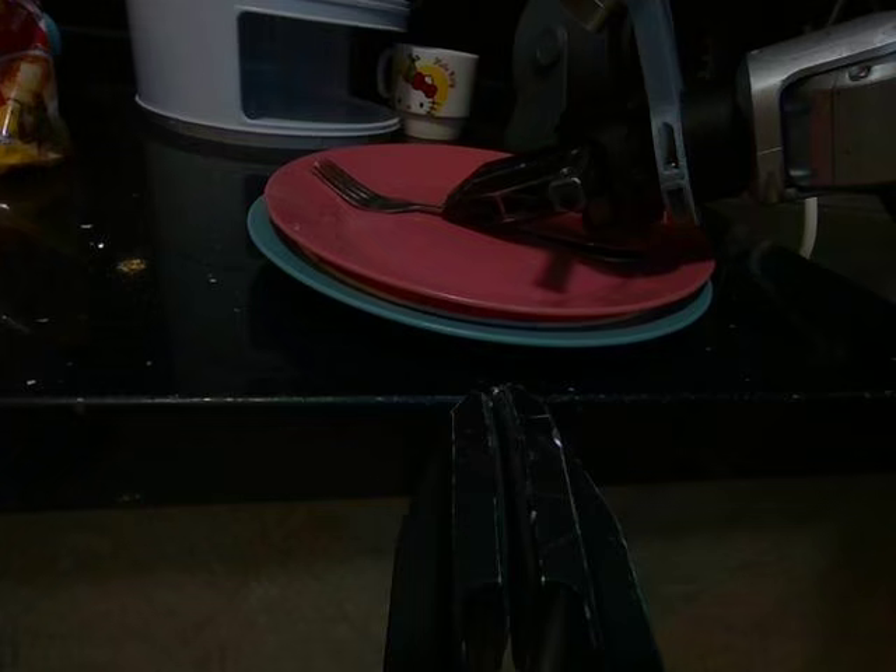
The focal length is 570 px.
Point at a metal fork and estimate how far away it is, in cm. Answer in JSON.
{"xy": [356, 195], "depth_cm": 30.1}
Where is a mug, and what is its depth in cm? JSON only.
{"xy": [430, 84], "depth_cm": 53.4}
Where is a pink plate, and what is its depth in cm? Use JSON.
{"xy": [430, 262], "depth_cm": 25.6}
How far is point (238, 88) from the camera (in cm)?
42.8
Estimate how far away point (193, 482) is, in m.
0.192
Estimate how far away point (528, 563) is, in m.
0.070
